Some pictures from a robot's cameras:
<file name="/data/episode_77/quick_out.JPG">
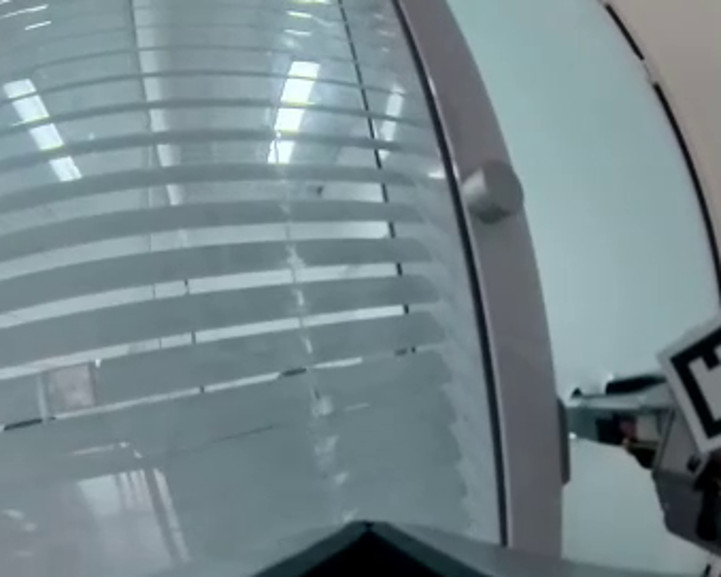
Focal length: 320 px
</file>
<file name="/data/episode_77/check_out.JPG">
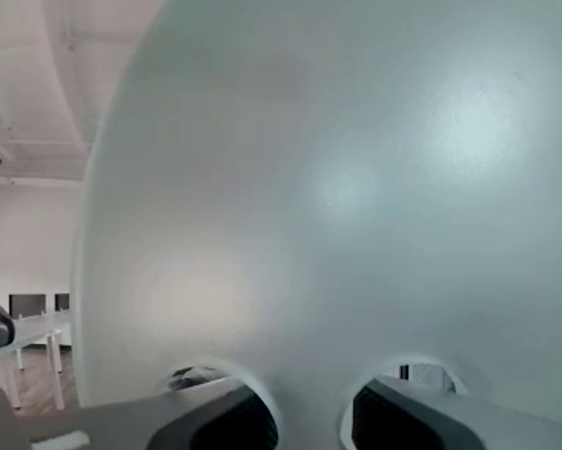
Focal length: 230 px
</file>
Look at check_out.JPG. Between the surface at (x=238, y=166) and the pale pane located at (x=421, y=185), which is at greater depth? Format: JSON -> {"value": "surface at (x=238, y=166)"}
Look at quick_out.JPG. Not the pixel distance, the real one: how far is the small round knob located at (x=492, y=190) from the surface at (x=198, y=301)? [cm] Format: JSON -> {"value_cm": 16}
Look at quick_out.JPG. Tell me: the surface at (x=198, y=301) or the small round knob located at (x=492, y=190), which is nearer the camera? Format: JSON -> {"value": "surface at (x=198, y=301)"}
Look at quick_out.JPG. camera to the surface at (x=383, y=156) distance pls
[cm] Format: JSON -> {"value_cm": 18}
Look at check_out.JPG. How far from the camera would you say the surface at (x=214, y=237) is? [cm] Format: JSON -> {"value_cm": 13}
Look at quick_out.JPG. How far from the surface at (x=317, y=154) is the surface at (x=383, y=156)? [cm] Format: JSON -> {"value_cm": 4}
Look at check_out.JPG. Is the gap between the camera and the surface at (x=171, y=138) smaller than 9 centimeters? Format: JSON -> {"value": false}
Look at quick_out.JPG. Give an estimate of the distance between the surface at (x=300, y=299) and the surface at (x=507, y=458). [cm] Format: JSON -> {"value_cm": 13}
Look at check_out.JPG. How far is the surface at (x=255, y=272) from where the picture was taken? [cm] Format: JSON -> {"value_cm": 12}
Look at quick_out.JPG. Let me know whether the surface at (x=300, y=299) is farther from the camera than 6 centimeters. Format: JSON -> {"value": true}
